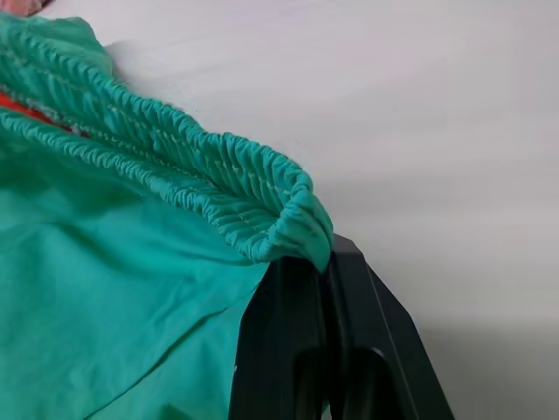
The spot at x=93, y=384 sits 12.4 centimeters from the camera.
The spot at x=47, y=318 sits 14.0 centimeters from the camera.
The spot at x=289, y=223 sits 6.4 centimeters from the camera.
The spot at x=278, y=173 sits 7.4 centimeters from the camera.
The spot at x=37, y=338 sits 13.7 centimeters from the camera.
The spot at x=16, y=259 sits 15.5 centimeters from the camera.
